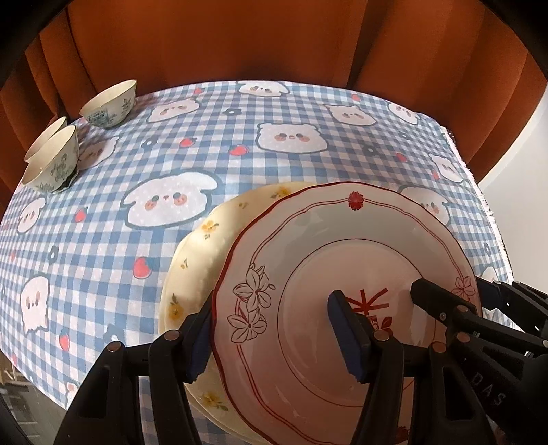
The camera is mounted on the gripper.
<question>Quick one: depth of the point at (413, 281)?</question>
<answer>12.8 centimetres</answer>
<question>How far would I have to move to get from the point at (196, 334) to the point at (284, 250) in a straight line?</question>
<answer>6.9 centimetres</answer>
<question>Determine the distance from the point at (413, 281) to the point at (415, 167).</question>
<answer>25.8 centimetres</answer>
